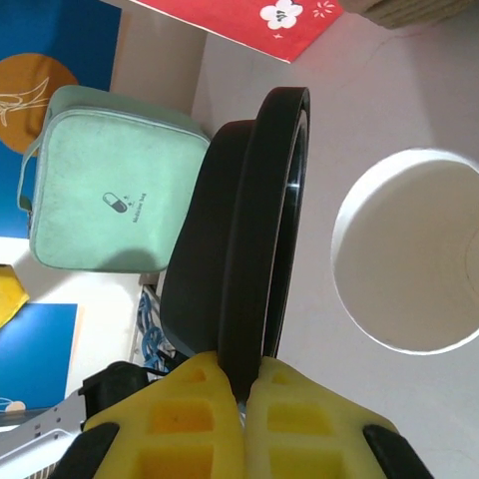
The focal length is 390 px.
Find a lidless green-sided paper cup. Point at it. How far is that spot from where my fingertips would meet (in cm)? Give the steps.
Where the fingertips would meet: at (242, 379), depth ≈ 9.4 cm
Lidless green-sided paper cup: at (445, 253), depth ≈ 23.9 cm
Forward = object depth − fingertip depth = 23.9 − 9.4 = 14.5 cm
Right of the fingertips ≈ 12.7 cm
Down from the fingertips ≈ -2.5 cm
Distance = √(forward² + right² + down²) = √(14.5² + 12.7² + (-2.5)²) = 19.4 cm
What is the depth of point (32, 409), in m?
0.772
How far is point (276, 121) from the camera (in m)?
0.091
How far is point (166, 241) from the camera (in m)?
0.632
